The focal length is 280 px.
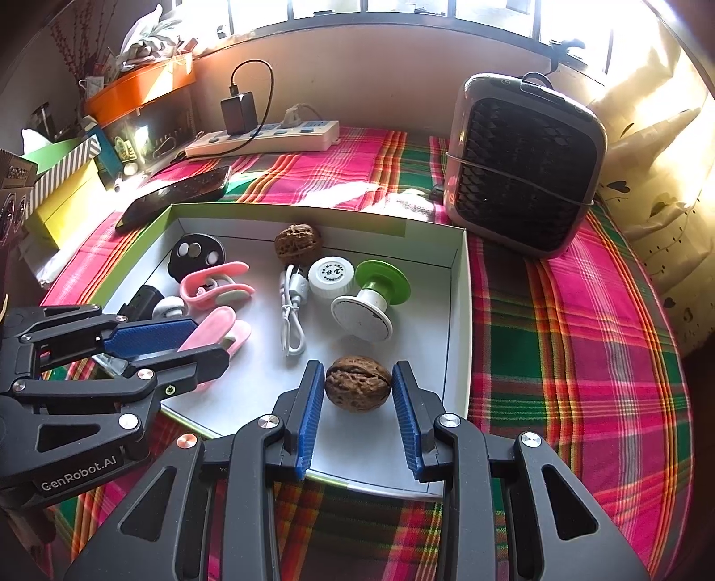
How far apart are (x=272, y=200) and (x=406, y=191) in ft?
0.434

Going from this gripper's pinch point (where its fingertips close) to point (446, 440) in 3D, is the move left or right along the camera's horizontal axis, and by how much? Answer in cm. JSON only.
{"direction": "right", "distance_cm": 2.7}

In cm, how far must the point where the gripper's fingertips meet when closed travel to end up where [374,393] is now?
1.9

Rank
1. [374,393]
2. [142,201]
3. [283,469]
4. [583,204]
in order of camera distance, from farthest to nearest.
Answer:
[142,201] > [583,204] > [374,393] > [283,469]

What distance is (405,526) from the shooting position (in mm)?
93

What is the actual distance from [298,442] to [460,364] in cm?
7.9

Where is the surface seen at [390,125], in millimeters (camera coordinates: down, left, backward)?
(-302, -61, -407)

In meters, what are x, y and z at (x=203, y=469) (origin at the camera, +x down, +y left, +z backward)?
(0.050, 0.044, -0.060)

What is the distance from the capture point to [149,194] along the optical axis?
0.921 feet

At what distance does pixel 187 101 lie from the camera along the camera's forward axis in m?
0.400

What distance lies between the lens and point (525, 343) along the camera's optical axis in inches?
5.91

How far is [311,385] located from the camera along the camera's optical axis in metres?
0.100

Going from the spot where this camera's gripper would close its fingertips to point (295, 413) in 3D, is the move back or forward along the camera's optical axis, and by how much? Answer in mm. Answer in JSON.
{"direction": "back", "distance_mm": 46}

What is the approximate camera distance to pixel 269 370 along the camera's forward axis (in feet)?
0.468

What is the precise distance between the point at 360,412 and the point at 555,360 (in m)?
0.129

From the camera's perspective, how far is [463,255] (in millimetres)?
152

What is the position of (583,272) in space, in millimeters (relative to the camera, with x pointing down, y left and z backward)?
(-25, -211, -190)

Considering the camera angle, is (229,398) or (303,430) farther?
(229,398)

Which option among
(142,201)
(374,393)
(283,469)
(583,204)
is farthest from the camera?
(142,201)

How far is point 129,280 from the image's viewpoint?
6.55 inches

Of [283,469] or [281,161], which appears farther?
[281,161]

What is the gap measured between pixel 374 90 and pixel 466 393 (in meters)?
0.474

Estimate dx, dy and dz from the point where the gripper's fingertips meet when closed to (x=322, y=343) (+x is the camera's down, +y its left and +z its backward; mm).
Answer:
(-12, 20, -23)

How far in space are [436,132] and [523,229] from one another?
318mm

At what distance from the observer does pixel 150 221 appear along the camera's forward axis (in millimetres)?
248

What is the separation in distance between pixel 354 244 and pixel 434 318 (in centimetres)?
7.4

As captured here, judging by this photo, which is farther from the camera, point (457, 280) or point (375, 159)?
point (375, 159)
